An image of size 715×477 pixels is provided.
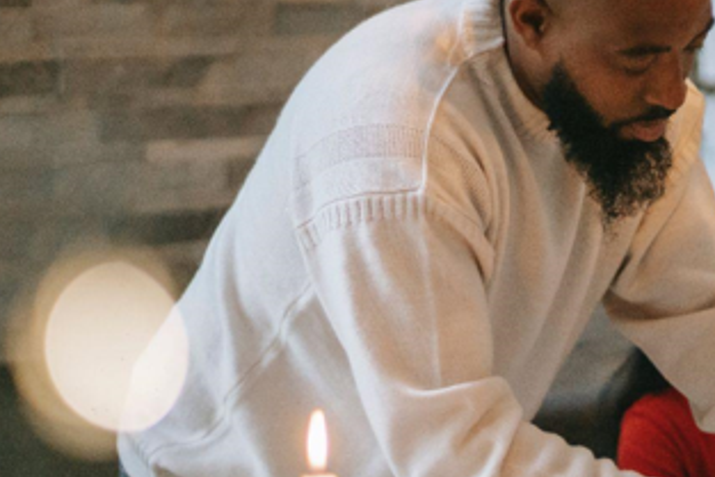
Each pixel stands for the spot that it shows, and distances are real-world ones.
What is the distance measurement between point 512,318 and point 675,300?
0.23 m

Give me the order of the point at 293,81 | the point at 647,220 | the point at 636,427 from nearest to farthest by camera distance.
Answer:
the point at 647,220 < the point at 636,427 < the point at 293,81

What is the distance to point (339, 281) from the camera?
159 centimetres

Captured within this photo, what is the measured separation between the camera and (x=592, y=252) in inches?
72.7

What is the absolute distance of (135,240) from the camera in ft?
8.47

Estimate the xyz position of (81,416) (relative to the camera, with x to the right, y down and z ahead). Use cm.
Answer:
(-41, 26, 253)

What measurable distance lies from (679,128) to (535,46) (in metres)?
0.29

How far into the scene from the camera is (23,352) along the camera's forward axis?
250 cm

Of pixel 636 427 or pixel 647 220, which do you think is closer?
pixel 647 220

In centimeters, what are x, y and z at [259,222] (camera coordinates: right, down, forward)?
(-10, -2, 181)

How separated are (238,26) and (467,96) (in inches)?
40.2

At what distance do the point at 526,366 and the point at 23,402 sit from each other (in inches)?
35.7

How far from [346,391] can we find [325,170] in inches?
10.8

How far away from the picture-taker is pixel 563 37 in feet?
5.47

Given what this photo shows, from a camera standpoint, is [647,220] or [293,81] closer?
[647,220]

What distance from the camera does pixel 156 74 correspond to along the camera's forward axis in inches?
102

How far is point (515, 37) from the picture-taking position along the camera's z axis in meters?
1.71

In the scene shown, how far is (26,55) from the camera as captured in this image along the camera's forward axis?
2479mm

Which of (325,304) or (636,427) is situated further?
(636,427)

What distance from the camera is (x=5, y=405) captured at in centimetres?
248

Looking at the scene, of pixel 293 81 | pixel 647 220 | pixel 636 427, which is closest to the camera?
pixel 647 220

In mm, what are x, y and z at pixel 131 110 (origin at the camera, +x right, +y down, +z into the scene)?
(-336, -191, 2572)

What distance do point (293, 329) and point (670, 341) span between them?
46 centimetres
